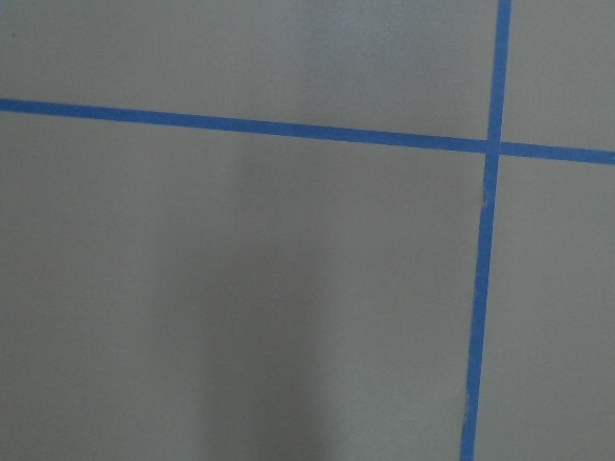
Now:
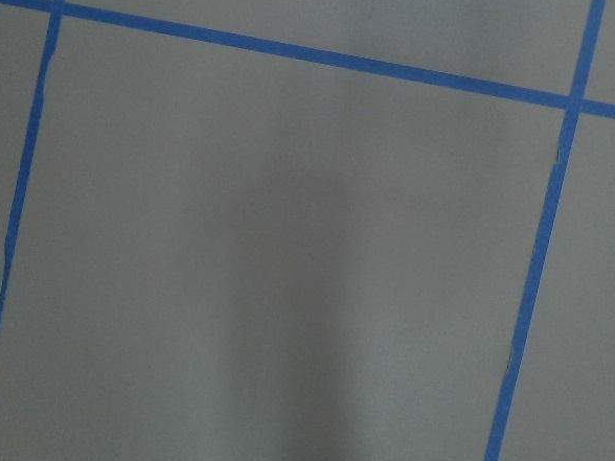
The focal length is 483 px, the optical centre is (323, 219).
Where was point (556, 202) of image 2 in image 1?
[490, 242]
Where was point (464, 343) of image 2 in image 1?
[420, 394]
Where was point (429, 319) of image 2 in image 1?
[381, 374]
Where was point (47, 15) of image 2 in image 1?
out of view
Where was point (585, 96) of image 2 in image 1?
[501, 139]
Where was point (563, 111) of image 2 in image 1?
[483, 155]
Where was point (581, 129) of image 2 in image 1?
[501, 170]
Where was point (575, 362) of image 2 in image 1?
[531, 400]
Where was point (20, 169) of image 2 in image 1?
out of view
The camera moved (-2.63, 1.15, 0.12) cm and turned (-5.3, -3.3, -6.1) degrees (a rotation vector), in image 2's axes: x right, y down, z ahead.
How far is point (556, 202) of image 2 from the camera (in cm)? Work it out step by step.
Same point in image 1: (490, 242)
Lens distortion: small
With the camera's turn undone = (490, 242) rotated by (5.3, 3.3, 6.1) degrees = (520, 217)
Disparity in x = 520 - 556 = -36 px
Pixels from centre = 520 - 323 = 197 px
Depth = (focal length × move right - pixels from centre × move ahead) / disparity = (483 × (-2.63) - 197 × 0.12) / (-36) = (-1270.29 - 23.64) / (-36) = -1293.93 / (-36) = 35.9 cm
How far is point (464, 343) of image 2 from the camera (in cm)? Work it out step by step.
Same point in image 1: (420, 394)
Lens distortion: small
With the camera's turn undone = (420, 394) rotated by (5.3, 3.3, 6.1) degrees = (429, 357)
Disparity in x = 429 - 464 = -35 px
Pixels from centre = 429 - 323 = 106 px
Depth = (focal length × move right - pixels from centre × move ahead) / disparity = (483 × (-2.63) - 106 × 0.12) / (-35) = (-1270.29 - 12.72) / (-35) = -1283.01 / (-35) = 36.7 cm
